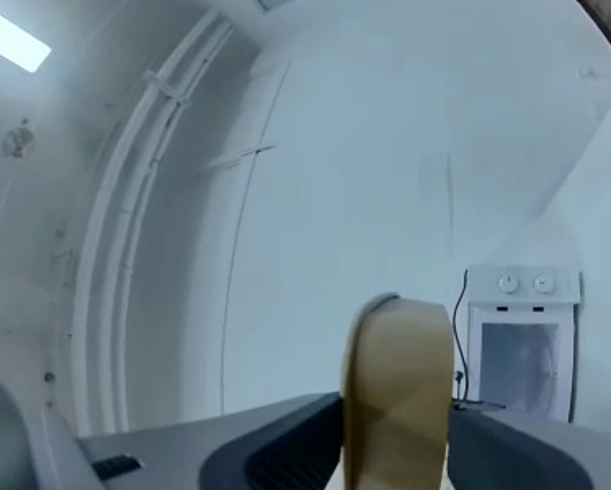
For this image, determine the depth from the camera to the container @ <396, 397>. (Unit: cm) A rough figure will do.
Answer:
It's roughly 9cm from the lens.
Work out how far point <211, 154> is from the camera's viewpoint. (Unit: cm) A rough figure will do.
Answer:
About 216cm from the camera.
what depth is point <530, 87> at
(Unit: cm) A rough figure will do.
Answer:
I'd estimate 77cm.
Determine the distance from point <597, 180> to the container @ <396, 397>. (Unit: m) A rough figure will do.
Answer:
Just about 0.60m.
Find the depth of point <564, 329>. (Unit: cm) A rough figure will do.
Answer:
Looks like 33cm.
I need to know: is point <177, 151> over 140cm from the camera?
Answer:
yep
